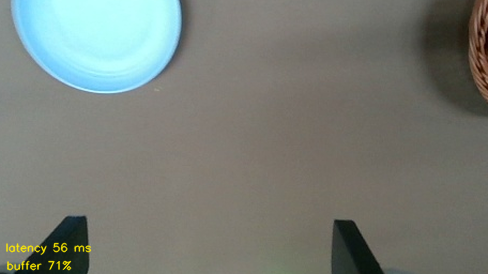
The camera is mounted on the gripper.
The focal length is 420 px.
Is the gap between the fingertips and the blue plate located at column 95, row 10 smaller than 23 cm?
Nope.
